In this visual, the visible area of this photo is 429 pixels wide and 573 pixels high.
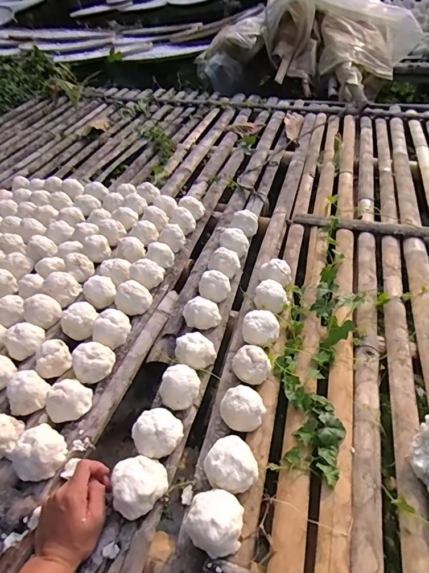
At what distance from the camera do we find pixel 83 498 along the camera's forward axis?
19.63 inches

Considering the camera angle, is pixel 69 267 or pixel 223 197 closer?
pixel 69 267

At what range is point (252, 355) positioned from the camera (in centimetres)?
65.1

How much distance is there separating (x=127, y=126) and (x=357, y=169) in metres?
0.939

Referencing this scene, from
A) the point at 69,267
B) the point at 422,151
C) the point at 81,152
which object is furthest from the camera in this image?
the point at 81,152

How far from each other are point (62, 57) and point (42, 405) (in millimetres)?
2243

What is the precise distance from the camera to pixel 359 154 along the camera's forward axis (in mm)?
1298

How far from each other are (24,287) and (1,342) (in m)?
0.134

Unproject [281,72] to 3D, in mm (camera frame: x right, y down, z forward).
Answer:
(333, -1056, 1879)

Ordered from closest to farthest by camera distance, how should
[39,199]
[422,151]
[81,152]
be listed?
1. [39,199]
2. [422,151]
3. [81,152]

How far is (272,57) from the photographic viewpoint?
1.884 meters

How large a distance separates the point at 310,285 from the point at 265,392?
28.7cm

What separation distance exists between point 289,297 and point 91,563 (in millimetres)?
548

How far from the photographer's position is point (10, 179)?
129.9cm

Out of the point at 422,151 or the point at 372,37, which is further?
the point at 372,37

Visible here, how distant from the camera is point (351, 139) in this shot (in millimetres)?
1368

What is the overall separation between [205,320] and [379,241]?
0.505m

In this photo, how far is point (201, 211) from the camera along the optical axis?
106.5 cm

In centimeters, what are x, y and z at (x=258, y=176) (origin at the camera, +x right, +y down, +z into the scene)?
(14.3, -35.5, 123.2)

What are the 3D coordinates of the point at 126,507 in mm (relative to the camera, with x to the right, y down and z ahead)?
(-115, 289, 499)

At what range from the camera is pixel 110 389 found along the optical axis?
67.0 centimetres

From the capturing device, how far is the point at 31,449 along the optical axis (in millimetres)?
549

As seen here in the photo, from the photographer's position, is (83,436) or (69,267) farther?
(69,267)
